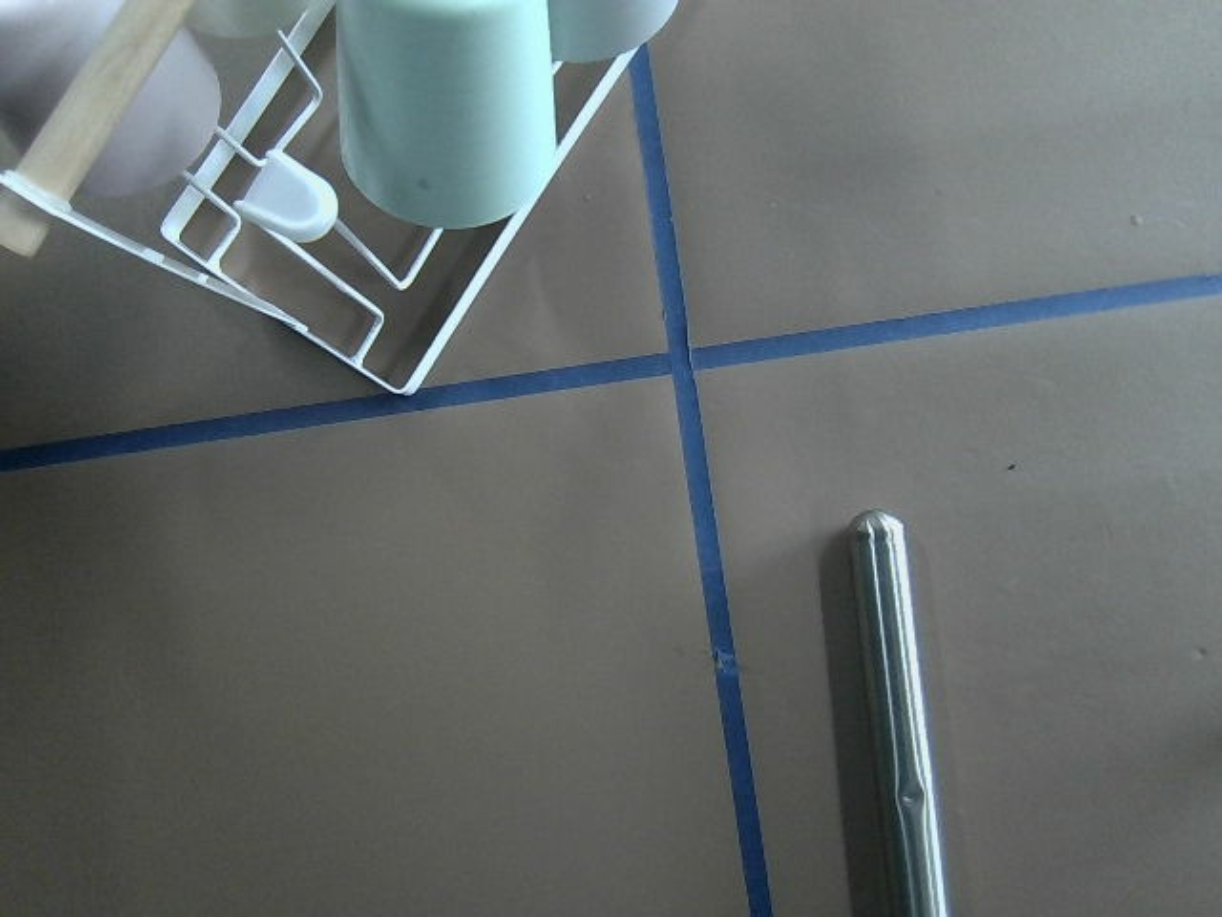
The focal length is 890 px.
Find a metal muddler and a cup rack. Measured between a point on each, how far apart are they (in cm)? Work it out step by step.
Metal muddler: pixel (902, 726), depth ≈ 37.2 cm
Cup rack: pixel (291, 199), depth ≈ 24.0 cm
Gap across the image ≈ 27.6 cm
Depth gap = 37.2 − 24.0 = 13.2 cm
Distance = √(gap across the image² + depth gap²) = √(27.6² + 13.2²) = 30.6 cm
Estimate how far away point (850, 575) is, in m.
0.39
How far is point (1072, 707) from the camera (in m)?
0.39
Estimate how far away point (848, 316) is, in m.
0.39
